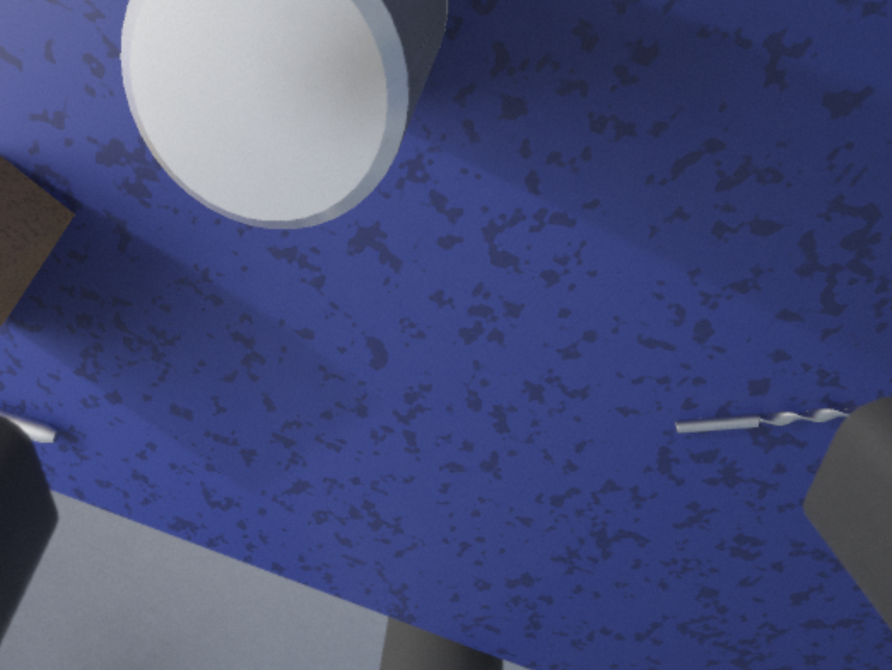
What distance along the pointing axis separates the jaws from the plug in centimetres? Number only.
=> 25.0
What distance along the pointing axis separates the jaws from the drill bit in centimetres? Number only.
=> 17.8
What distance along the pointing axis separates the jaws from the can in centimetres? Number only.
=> 9.0
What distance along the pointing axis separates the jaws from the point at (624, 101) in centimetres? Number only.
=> 19.4
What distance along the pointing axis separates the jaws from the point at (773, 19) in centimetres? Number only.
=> 18.5
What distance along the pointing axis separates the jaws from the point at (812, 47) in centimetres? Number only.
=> 18.2
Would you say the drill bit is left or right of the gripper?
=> right
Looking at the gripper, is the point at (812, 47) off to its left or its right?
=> right
